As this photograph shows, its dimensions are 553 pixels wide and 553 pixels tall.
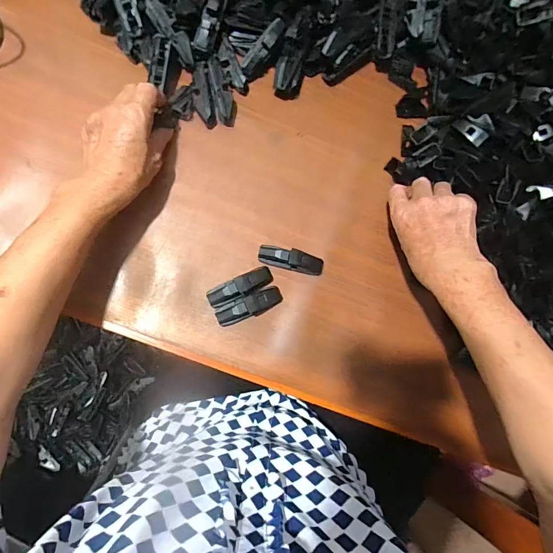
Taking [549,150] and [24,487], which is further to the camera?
[24,487]

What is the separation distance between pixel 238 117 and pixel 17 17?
0.268 metres

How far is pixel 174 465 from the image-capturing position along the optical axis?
0.306 meters

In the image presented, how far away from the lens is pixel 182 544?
0.779 feet

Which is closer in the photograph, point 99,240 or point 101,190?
point 101,190

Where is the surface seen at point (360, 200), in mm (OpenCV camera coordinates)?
(102, -92, 429)

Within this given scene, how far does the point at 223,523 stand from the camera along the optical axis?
0.253 meters

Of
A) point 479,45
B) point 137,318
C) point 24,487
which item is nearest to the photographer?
point 137,318

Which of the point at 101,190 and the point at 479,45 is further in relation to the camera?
the point at 479,45

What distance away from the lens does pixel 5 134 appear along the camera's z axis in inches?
15.10

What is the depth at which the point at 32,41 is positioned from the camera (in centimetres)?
40.1

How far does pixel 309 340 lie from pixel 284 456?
12.3cm

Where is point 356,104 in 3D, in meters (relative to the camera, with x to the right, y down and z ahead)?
(0.103, -0.223, 0.457)

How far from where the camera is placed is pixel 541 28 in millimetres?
382

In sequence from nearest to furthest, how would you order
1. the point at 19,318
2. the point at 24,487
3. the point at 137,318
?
1. the point at 19,318
2. the point at 137,318
3. the point at 24,487

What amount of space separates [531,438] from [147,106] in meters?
0.443

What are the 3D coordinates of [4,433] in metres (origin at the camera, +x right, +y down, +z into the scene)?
(-0.205, 0.118, 0.266)

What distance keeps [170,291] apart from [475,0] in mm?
477

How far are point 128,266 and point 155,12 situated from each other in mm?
273

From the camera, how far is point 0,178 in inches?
14.95

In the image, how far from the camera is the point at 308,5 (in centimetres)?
40.7

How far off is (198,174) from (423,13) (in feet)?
1.087

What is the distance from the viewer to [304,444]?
408 millimetres
